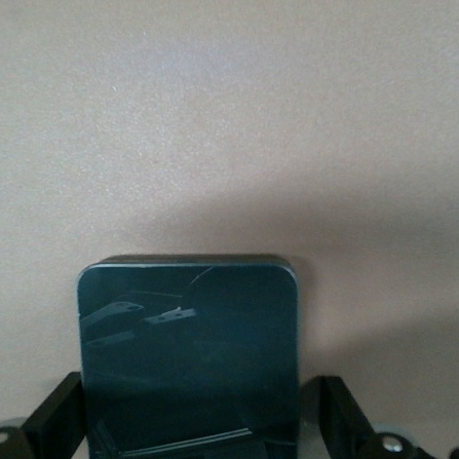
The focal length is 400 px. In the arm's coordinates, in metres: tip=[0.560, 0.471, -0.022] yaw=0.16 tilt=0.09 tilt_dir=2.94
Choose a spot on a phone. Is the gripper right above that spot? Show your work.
Phone: pixel (189, 338)
Where the gripper would land: (208, 384)
Offset right in the picture: about -0.001 m
Offset up in the picture: about 0.030 m
Picture right, in the arm's axes = (cos(yaw), sin(yaw)) = (cos(0.16), sin(0.16)) = (0.987, 0.159)
Picture up, in the arm's axes = (-sin(yaw), cos(yaw)) = (-0.159, 0.987)
Move = offset right * picture right + offset up * picture up = -0.001 * (0.987, 0.159) + 0.030 * (-0.159, 0.987) = (-0.006, 0.029) m
Goal = tip + move = (0.560, 0.471) + (-0.006, 0.029) = (0.554, 0.500) m
Length of the move = sqrt((-0.006)^2 + 0.029^2) = 0.030 m
Lined up (within 0.02 m)? 0.030 >= 0.02, so no
